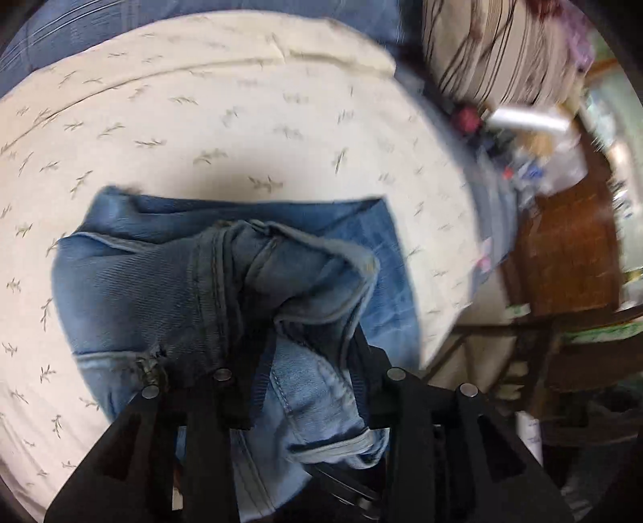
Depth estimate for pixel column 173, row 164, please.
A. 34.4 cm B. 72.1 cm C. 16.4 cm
C
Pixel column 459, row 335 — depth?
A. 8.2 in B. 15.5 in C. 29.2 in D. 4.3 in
C
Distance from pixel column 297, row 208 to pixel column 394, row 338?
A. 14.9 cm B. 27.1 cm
A
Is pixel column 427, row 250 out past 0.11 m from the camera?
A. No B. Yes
B
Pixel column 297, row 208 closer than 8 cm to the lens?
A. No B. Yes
A
